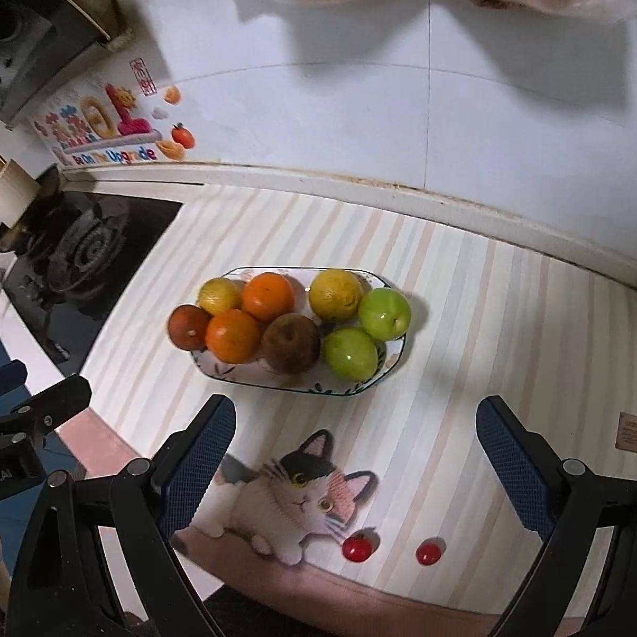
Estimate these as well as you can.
1. Which side is the gas stove at (85, 249) on compared to the flowered plate at (320, 380) in the image, right or left?
A. left
B. right
A
2. can you tell me if the flowered plate at (320, 380) is down or up from the gas stove at (85, 249) in the picture?
A. up
B. down
B
3. To reach where the gas stove at (85, 249) sits, must the brown fruit at (291, 347) move closer to the camera or farther from the camera?
A. farther
B. closer
A
4. Is the brown fruit at (291, 347) too wide to be grasped by fingers that can open only to 10 centimeters?
A. No
B. Yes
A
5. How should the flowered plate at (320, 380) be displaced, using the camera's left/right, up/down and forward/back directions, so that it sits where the brown fruit at (291, 347) is?
A. 2.6 centimeters left / 4.0 centimeters up / 2.9 centimeters back
B. 2.6 centimeters left / 4.0 centimeters down / 2.9 centimeters back
C. 2.6 centimeters right / 4.0 centimeters up / 2.9 centimeters back
D. 2.6 centimeters right / 4.0 centimeters down / 2.9 centimeters back
A
